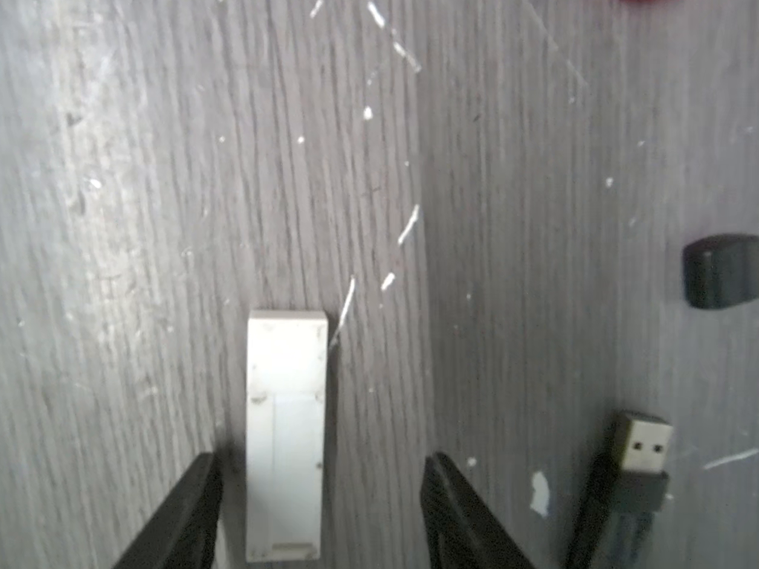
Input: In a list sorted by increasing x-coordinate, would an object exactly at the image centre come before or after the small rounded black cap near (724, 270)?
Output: before
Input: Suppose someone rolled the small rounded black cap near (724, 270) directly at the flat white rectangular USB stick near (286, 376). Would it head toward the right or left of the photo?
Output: left
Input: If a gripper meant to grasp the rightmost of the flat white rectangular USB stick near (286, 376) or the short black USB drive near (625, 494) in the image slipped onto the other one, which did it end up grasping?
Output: the flat white rectangular USB stick
